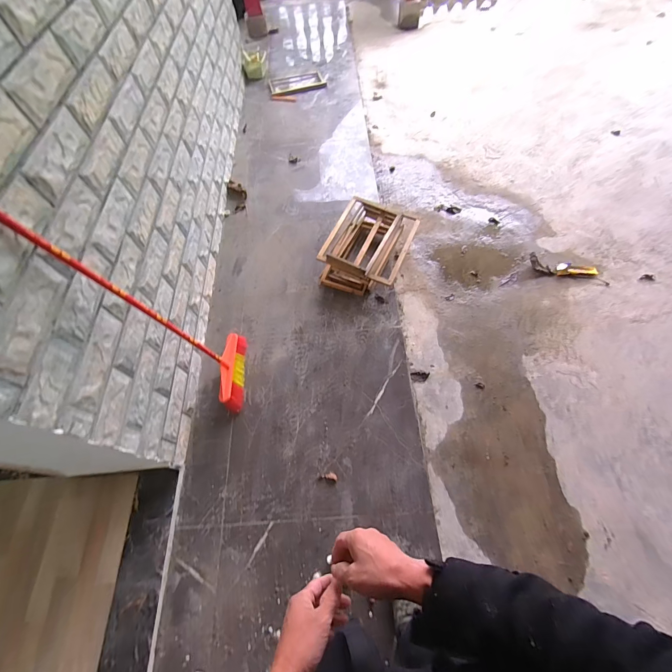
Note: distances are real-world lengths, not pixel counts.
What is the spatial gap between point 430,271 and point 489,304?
351 millimetres

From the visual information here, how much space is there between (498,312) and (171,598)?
183.1 cm

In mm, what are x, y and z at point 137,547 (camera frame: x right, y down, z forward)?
(-741, 790, 1223)

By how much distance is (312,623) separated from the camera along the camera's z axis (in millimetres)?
424

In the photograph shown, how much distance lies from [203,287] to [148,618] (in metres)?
1.359

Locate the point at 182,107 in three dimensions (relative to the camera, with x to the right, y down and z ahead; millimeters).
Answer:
(-766, -1135, 1626)

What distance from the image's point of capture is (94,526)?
127.1 centimetres

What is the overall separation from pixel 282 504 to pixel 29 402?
0.876 metres

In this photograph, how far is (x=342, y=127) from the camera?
2464mm

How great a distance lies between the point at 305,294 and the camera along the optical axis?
1.725 m

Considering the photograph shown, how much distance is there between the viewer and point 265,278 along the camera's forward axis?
5.902ft

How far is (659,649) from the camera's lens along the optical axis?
0.262 metres

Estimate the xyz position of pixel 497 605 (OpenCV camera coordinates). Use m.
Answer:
(0.165, 0.274, 0.333)

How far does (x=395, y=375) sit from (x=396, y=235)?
2.635 ft

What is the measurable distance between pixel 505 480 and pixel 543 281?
1041 millimetres

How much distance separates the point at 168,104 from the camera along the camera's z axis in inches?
58.60

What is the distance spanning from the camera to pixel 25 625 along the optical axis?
1.129m

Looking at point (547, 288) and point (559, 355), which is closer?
point (559, 355)

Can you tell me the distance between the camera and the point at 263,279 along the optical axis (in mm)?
1798

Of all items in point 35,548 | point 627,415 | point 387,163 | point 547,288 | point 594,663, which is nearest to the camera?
point 594,663

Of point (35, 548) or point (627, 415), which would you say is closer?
point (35, 548)

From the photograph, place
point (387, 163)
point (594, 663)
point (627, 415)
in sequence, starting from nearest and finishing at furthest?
point (594, 663)
point (627, 415)
point (387, 163)

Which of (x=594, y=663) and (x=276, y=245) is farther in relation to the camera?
(x=276, y=245)
